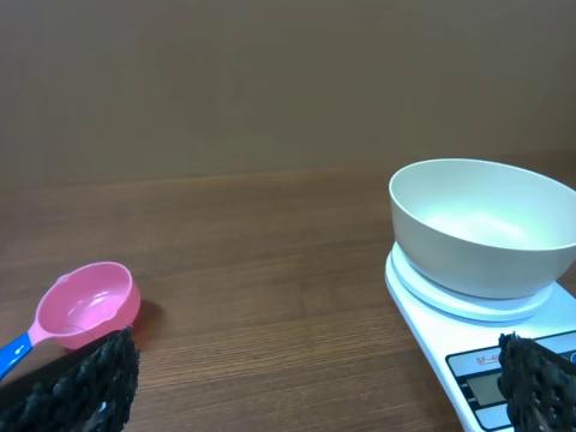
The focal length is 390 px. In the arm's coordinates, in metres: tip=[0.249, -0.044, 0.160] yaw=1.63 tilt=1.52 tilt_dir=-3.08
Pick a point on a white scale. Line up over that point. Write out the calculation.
White scale: pixel (459, 323)
Going straight down, the gripper lands: below the picture
Offset right in the picture ≈ 0.108 m
Offset up in the picture ≈ 0.163 m
Picture right, in the arm's axes = (cos(yaw), sin(yaw)) = (cos(1.63), sin(1.63)) = (-0.059, 0.998)
Picture up, in the arm's axes = (-sin(yaw), cos(yaw)) = (-0.998, -0.059)
Move = offset right × picture right + offset up × picture up = 0.108 × (-0.059, 0.998) + 0.163 × (-0.998, -0.059) = (-0.169, 0.098) m
Target = tip + move = (0.249, -0.044) + (-0.169, 0.098) = (0.080, 0.054) m
Length of the move = √((-0.169)² + 0.098²) = 0.195 m
Lined up to begin with (within 0.02 m)? 0.195 ≥ 0.02, so no
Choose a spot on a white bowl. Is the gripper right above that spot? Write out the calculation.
White bowl: pixel (496, 227)
Going straight down, the gripper lands: below the picture
Offset right in the picture ≈ 0.174 m
Offset up in the picture ≈ 0.275 m
Picture right, in the arm's axes = (cos(yaw), sin(yaw)) = (cos(1.63), sin(1.63)) = (-0.059, 0.998)
Picture up, in the arm's axes = (-sin(yaw), cos(yaw)) = (-0.998, -0.059)
Move = offset right × picture right + offset up × picture up = 0.174 × (-0.059, 0.998) + 0.275 × (-0.998, -0.059) = (-0.285, 0.157) m
Target = tip + move = (0.249, -0.044) + (-0.285, 0.157) = (-0.036, 0.113) m
Length of the move = √((-0.285)² + 0.157²) = 0.325 m
Lined up (within 0.02 m)? 0.325 ≥ 0.02, so no
